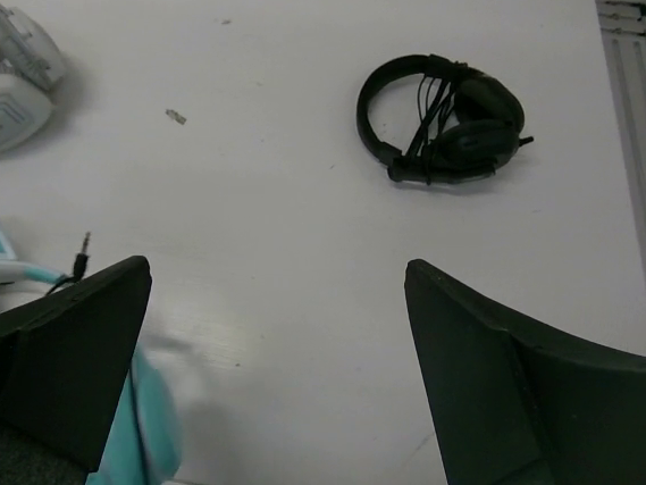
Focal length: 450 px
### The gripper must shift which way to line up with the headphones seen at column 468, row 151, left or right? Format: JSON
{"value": "right"}

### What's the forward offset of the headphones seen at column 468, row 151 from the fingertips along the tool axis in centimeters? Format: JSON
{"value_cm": 27.1}

